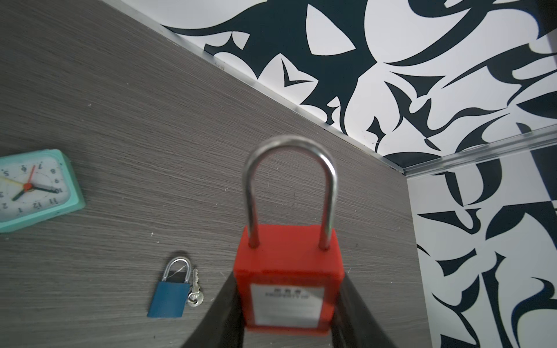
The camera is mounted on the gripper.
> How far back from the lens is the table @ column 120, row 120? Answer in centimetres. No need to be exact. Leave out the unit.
27
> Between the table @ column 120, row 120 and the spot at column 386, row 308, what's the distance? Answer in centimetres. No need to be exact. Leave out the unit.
63
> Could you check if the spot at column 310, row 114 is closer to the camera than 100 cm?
yes
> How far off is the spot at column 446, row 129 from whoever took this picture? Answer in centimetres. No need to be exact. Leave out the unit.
55
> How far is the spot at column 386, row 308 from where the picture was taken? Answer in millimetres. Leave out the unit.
467
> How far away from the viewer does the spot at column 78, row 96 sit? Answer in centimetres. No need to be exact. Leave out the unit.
25
